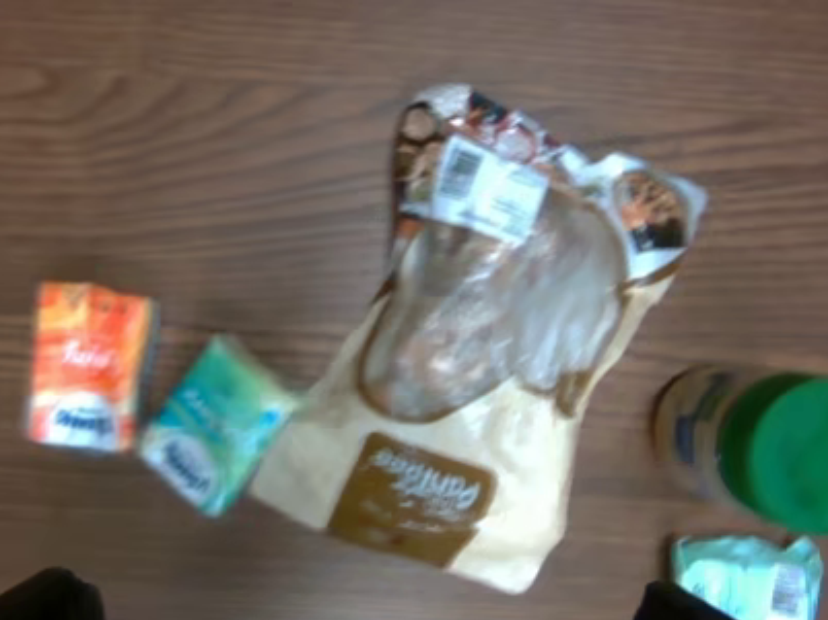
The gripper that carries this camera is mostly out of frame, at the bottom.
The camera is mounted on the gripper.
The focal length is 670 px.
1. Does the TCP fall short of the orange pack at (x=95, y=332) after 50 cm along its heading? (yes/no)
No.
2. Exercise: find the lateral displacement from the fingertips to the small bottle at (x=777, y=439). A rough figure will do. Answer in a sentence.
The TCP must translate sideways to align with the small bottle at (x=777, y=439), by 17 cm to the right.
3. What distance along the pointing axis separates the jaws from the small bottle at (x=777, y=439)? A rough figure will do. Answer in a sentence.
Looking down the gripper's axis, the fingertips are behind the small bottle at (x=777, y=439) by 16 cm.
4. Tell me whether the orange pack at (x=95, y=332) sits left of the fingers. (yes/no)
Yes.
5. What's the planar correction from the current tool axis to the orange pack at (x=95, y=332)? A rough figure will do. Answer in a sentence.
To line the gripper up with the orange pack at (x=95, y=332) in its own frame, it should move 12 cm to the left and 5 cm down.
